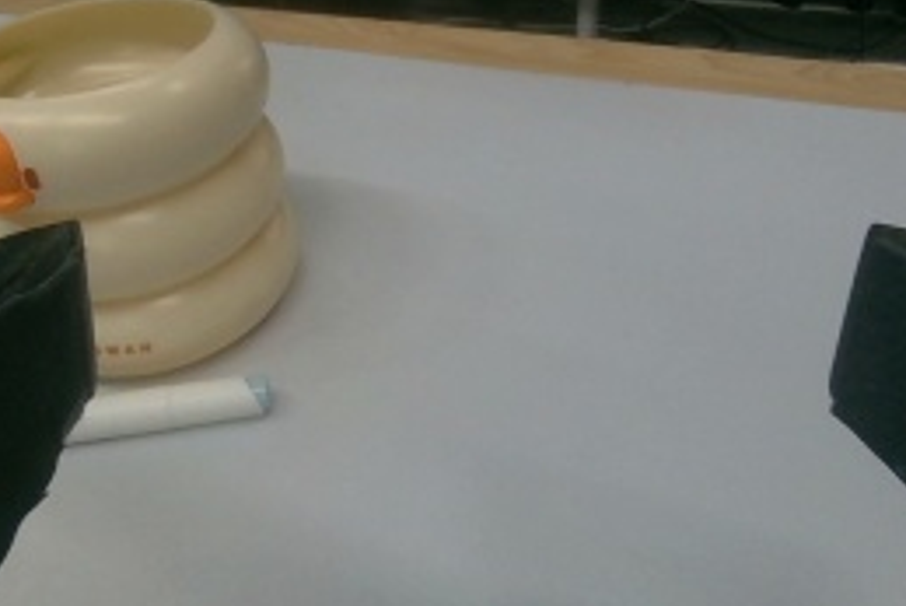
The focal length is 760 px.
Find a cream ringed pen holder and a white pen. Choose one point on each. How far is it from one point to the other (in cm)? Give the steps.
Cream ringed pen holder: pixel (92, 113), depth ≈ 19.2 cm
White pen: pixel (145, 411), depth ≈ 22.5 cm
Difference across the image ≈ 8.4 cm
Depth difference = 22.5 − 19.2 = 3.3 cm
Distance = √(difference across the image² + depth difference²) = √(8.4² + 3.3²) = 9.0 cm
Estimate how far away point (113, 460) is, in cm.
22.1
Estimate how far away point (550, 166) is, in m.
0.332
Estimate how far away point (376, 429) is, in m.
0.223
